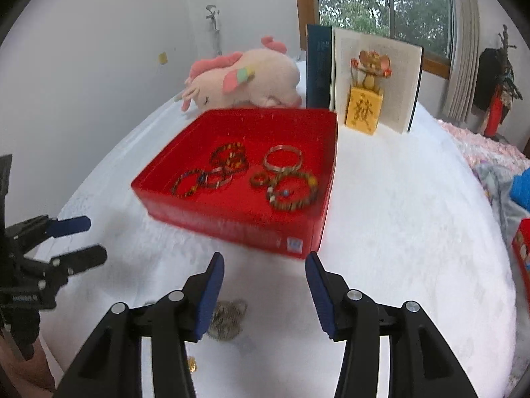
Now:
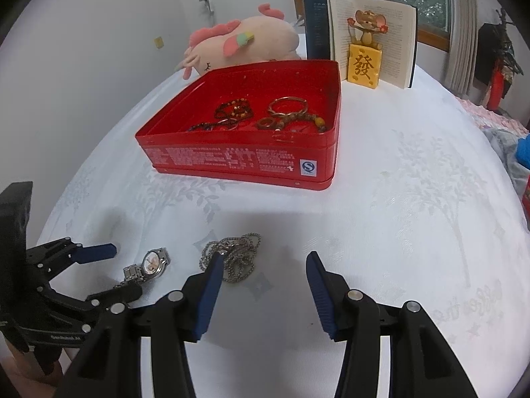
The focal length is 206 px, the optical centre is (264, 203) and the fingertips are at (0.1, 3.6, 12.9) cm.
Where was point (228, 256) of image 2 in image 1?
[218, 319]
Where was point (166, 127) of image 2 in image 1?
[161, 172]
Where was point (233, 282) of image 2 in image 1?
[222, 340]
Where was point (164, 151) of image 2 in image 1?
[158, 205]
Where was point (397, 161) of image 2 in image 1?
[385, 227]
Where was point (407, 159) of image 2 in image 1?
[395, 224]
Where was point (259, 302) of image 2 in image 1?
[245, 358]
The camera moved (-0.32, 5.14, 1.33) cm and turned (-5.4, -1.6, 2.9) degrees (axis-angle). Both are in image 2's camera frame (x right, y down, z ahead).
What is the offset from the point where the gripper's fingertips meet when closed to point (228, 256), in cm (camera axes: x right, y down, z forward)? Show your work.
In image 1: (218, 319)
Lens distortion: too large to triangulate
Estimated depth ≈ 17.5 cm
Right of the camera ≈ -3.2 cm
Down from the camera ≈ 4.6 cm
Offset = (right, down, depth) - fingertips = (-3.2, 4.6, 17.5) - (0.1, 3.6, 12.9) = (-3.3, 1.0, 4.6) cm
Between the fingers? no
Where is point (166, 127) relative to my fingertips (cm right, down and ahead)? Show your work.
In image 1: (161, 172)
Lens distortion: too large to triangulate
Estimated depth ≈ 28.0 cm
Right of the camera ≈ -15.3 cm
Down from the camera ≈ -11.9 cm
Offset = (right, down, depth) - fingertips = (-15.3, -11.9, 28.0) - (0.1, 3.6, 12.9) = (-15.4, -15.5, 15.1) cm
Between the fingers? no
